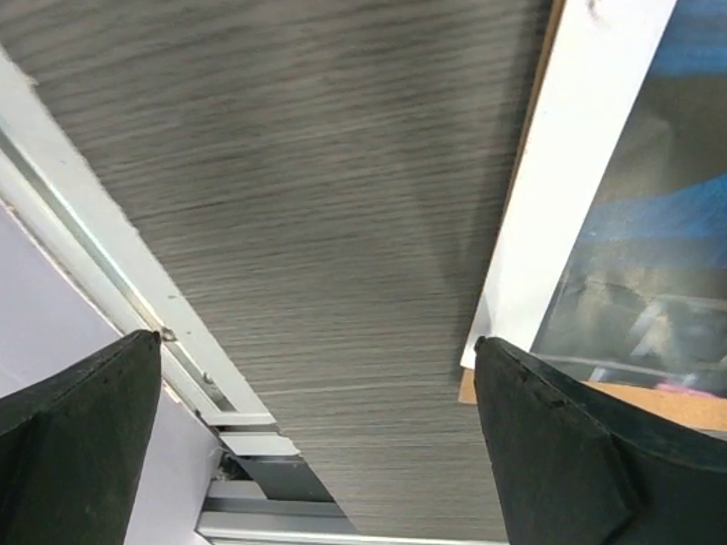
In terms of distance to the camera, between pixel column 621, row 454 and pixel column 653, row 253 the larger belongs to pixel column 653, row 253.
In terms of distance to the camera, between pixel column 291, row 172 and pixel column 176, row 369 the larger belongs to pixel column 176, row 369.
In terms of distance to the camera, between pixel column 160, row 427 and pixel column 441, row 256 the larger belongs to pixel column 160, row 427.
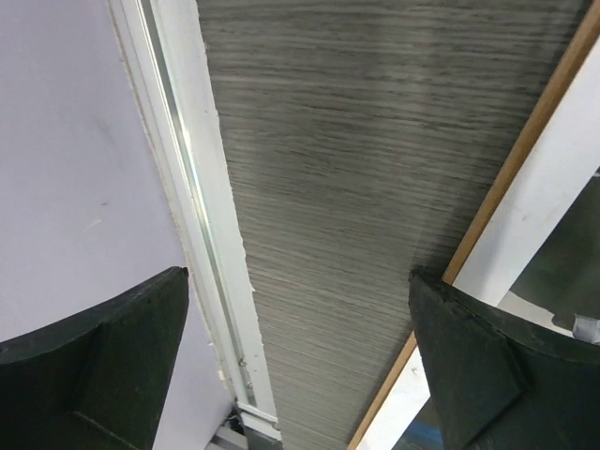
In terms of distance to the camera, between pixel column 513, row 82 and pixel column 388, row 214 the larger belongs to pixel column 388, row 214.
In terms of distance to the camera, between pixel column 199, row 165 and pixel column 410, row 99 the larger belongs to pixel column 199, row 165.
